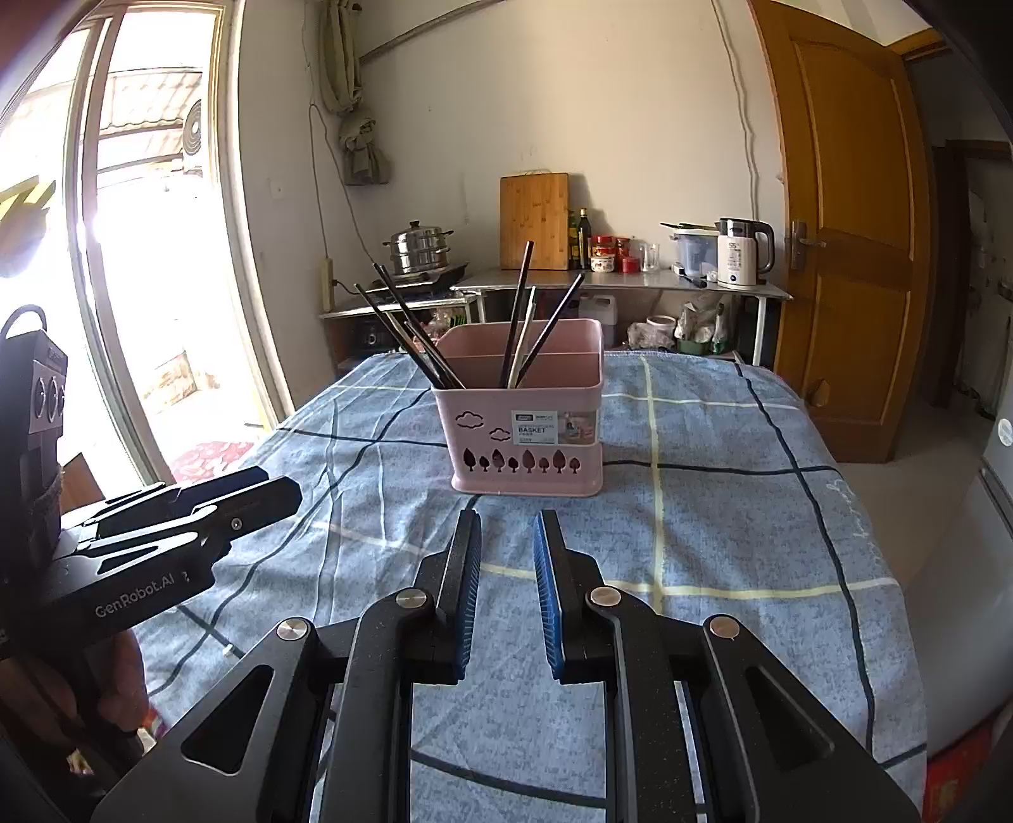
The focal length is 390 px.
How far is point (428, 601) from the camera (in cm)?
7.8
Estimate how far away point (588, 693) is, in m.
0.190
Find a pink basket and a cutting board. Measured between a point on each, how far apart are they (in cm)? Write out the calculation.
Pink basket: at (532, 441), depth ≈ 34.1 cm
Cutting board: at (532, 201), depth ≈ 148.6 cm
Difference across the image ≈ 98.6 cm
Depth difference = 148.6 - 34.1 = 114.5 cm
Total distance = √(difference across the image² + depth difference²) = √(98.6² + 114.5²) = 151.1 cm
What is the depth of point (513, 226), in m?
1.561
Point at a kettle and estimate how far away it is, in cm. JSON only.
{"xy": [736, 235], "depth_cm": 98.5}
